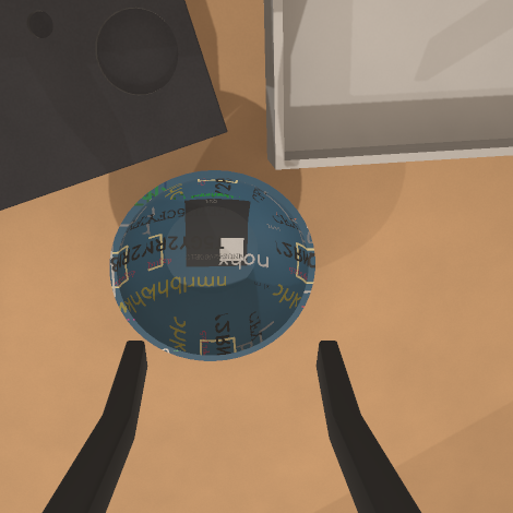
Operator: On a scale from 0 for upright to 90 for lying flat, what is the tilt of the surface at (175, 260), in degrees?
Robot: 90
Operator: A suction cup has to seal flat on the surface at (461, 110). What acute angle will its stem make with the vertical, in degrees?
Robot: 0
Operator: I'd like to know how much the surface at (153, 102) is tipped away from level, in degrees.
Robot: 0
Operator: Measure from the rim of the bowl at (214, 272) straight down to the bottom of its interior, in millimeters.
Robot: 24
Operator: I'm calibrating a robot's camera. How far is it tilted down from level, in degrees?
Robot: 68
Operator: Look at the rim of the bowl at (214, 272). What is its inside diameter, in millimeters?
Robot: 77
